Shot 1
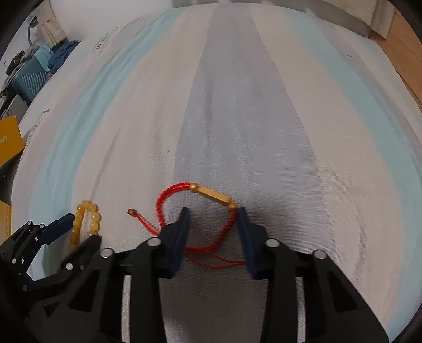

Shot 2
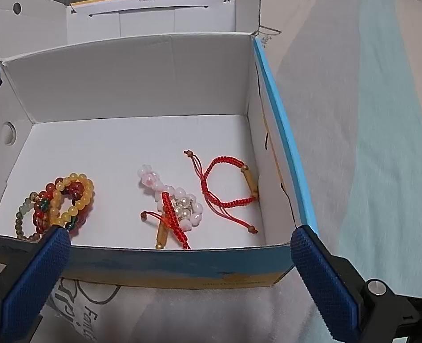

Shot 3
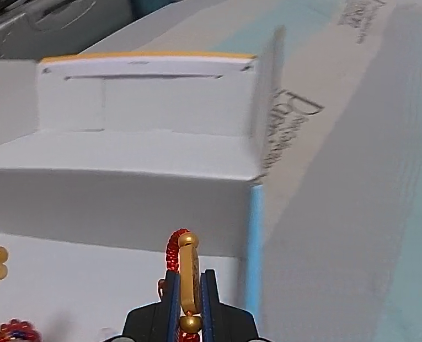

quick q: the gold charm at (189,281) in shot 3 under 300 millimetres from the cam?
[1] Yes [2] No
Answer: 1
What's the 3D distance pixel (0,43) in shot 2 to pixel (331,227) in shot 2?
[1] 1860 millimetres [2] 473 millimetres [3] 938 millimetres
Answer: 2
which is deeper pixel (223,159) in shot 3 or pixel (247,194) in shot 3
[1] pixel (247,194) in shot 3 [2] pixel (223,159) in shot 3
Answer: 2
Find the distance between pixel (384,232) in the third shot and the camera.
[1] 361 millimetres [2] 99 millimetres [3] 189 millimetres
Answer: 1
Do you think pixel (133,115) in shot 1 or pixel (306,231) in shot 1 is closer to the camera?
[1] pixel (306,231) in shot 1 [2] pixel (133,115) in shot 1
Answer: 1
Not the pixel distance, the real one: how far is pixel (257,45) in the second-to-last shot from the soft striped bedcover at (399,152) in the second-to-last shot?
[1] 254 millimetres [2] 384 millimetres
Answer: 1
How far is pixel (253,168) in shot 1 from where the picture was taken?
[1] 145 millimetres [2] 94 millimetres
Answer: 1
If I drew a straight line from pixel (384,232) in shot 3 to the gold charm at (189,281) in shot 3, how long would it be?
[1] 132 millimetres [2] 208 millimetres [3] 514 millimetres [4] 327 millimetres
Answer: 4
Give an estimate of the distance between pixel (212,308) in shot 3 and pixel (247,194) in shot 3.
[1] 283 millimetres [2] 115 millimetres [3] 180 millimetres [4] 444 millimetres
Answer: 3
